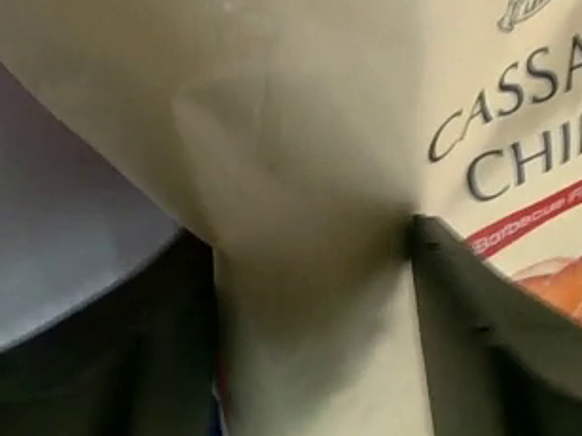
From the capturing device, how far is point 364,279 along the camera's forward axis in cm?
13.7

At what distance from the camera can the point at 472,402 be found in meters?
0.088

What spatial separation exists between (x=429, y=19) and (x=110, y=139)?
0.054 meters

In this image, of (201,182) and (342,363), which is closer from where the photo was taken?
(201,182)

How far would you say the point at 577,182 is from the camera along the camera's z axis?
0.549 feet

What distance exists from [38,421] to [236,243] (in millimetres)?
68

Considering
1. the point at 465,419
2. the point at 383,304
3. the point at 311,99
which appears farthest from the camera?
the point at 383,304

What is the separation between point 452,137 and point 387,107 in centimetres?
2.0

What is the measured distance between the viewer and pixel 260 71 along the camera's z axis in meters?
0.107

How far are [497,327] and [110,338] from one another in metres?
0.046

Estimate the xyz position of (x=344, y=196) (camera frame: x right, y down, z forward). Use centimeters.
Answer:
(0.9, -0.4, 12.5)

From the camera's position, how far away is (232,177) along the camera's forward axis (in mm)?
114

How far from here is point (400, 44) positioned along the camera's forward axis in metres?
0.117

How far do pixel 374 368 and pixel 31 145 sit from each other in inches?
3.03

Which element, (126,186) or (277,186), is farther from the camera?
(126,186)

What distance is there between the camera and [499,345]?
3.26 inches

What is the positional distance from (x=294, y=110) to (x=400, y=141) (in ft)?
0.076

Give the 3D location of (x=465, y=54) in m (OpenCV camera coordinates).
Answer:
(0.031, -0.029, 0.127)

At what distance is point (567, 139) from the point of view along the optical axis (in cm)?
15.7

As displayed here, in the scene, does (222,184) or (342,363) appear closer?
(222,184)

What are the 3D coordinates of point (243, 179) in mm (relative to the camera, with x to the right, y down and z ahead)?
(-7, -6, 115)

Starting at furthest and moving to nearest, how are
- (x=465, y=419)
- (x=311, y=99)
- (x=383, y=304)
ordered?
(x=383, y=304), (x=311, y=99), (x=465, y=419)

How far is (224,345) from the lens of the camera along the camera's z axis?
132mm
